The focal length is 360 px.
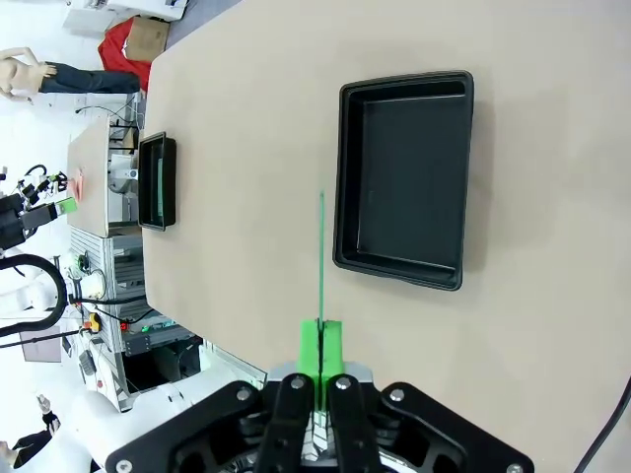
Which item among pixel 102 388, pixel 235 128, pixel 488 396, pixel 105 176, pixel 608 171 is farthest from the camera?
pixel 102 388

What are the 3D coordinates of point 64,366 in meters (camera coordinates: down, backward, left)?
(0.998, -2.260, 2.069)

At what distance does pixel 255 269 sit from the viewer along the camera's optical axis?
49.8 cm

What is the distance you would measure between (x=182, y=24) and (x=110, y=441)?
9.150 feet

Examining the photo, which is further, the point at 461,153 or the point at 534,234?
the point at 461,153

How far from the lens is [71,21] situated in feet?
6.520

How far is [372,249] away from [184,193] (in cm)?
40.2

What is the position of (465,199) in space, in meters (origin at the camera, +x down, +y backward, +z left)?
(-0.037, -0.272, -0.124)

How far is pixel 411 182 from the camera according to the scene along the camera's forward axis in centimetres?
33.3

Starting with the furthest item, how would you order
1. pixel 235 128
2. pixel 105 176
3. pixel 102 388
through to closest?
pixel 102 388 → pixel 105 176 → pixel 235 128

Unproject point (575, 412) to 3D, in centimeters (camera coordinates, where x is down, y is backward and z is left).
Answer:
(15.5, -23.5, -23.9)

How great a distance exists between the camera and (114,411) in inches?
23.44

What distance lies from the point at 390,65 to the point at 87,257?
199.1cm

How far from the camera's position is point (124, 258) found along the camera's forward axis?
2076 millimetres

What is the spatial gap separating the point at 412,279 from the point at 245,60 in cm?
40.5

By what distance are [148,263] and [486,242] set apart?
2.334 ft

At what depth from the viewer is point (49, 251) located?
2.387 m

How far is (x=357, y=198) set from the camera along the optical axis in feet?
1.208

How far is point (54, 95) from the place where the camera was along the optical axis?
232.4cm

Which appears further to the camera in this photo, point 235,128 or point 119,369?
point 119,369

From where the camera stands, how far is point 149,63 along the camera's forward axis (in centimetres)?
235.7

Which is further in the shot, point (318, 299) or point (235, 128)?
point (235, 128)

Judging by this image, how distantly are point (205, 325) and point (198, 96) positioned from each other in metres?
0.414
